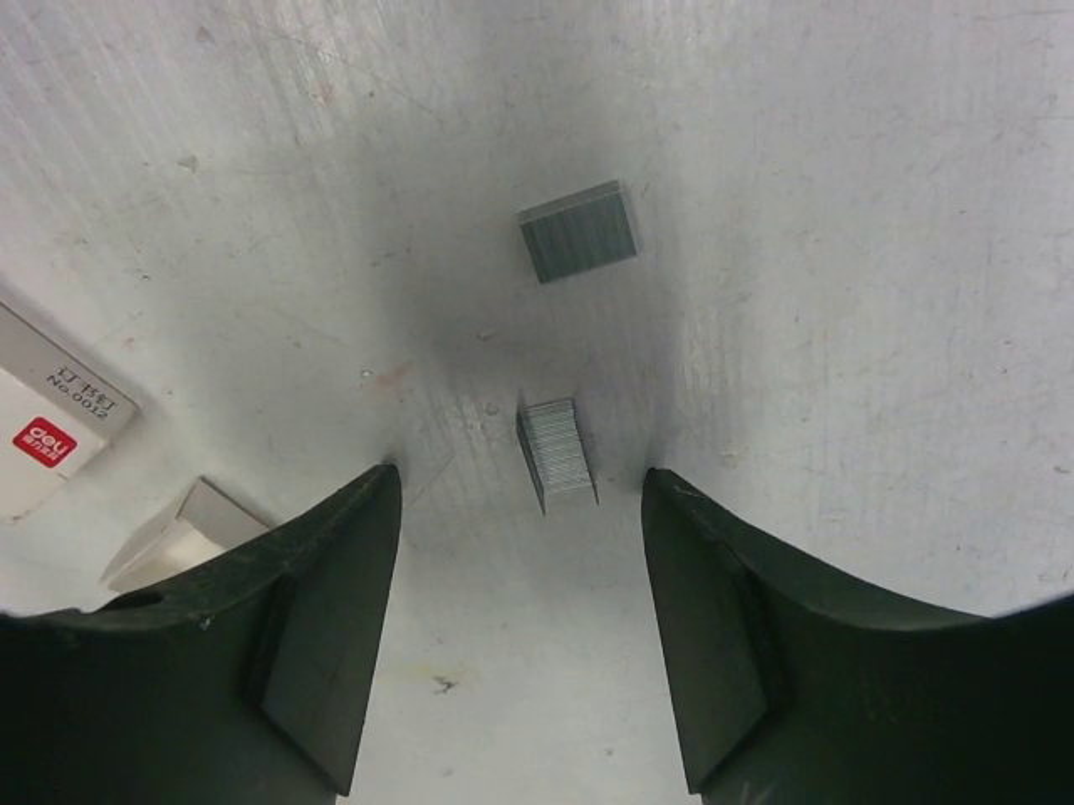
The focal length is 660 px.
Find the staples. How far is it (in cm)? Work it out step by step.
Pixel: (557, 455)
Opposite edges: (526, 462), (583, 448)
Span in pixels = √((583 - 526)² + (462 - 448)²) = 59 px
Actual span ≈ 1.3 cm
Distance from the camera = focal length · actual span / span in pixels = 660 · 1.3 / 59 = 14.5 cm
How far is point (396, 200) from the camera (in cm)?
11.7
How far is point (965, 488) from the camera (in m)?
0.153
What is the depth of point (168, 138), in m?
0.111
